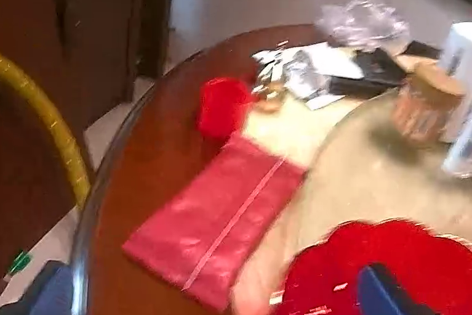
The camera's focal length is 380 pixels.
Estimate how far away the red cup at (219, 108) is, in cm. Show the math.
Real size ≈ 4.9 cm
Endpoints: (199, 106), (247, 112)
Apparent size = √((247 − 199)² + (112 − 106)²) = 48 px
Depth = focal length × real size / apparent size = 380 × 4.9 / 48 = 38.8 cm
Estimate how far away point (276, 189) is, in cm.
32.6
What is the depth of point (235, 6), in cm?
168.5
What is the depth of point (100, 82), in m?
1.37
